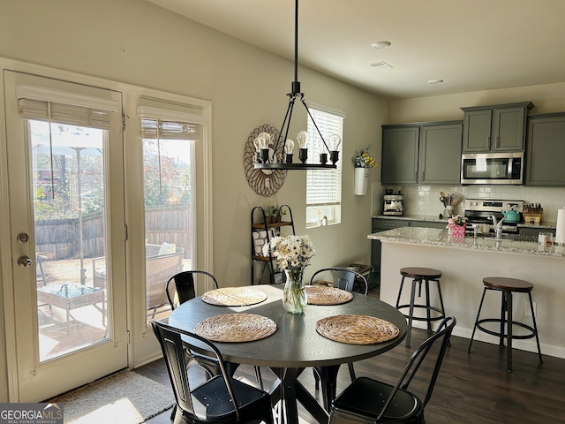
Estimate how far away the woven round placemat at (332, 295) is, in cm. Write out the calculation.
Edge pixels: (306, 295), (353, 295)
True size ≈ 30.5 cm
Apparent size = 353 − 306 = 47 px
Focal length ≈ 410 px
Depth = focal length × true size / apparent size = 410 × 30.5 / 47 = 266.1 cm
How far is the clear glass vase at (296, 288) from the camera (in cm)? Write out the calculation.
Edge pixels: (294, 269), (295, 314)
True size ≈ 25.4 cm
Apparent size = √((295 − 294)² + (314 − 269)²) = 45 px
Depth = focal length × true size / apparent size = 410 × 25.4 / 45 = 231.4 cm
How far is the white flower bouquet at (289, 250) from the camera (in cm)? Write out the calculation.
Edge pixels: (262, 252), (315, 251)
True size ≈ 28.3 cm
Apparent size = √((315 − 262)² + (252 − 251)²) = 53 px
Depth = focal length × true size / apparent size = 410 × 28.3 / 53 = 218.9 cm
